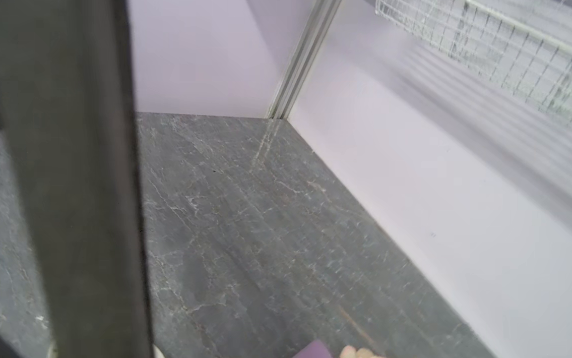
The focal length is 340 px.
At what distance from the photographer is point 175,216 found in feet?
1.373

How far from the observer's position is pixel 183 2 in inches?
21.02

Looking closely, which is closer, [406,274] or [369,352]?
[369,352]

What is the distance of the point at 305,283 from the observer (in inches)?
17.05

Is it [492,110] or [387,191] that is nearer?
[492,110]

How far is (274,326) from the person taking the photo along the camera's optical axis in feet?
1.196

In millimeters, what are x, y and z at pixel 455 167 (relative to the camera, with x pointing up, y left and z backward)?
(15, -247, -555)

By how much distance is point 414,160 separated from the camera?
0.598 meters

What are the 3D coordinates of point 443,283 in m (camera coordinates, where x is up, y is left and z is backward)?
(-0.149, -0.233, -0.553)

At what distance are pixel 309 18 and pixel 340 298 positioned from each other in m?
0.517

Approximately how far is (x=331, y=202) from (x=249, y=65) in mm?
301

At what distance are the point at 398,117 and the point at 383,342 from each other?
1.142 ft

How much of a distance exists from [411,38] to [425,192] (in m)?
0.236

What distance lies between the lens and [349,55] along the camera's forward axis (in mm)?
683

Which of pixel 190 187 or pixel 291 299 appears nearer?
pixel 291 299

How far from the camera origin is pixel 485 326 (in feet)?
1.694

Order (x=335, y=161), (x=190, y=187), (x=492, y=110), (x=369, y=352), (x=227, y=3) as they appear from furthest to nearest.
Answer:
(x=335, y=161) > (x=227, y=3) > (x=492, y=110) > (x=190, y=187) > (x=369, y=352)

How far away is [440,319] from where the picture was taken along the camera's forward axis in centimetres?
49.5

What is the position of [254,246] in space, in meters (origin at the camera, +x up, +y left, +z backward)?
(-0.084, 0.043, -0.440)

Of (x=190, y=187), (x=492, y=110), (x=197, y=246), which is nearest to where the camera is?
(x=197, y=246)

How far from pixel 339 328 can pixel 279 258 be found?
0.105 meters

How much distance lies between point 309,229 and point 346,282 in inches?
3.52

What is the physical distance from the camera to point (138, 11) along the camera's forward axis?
1.633ft
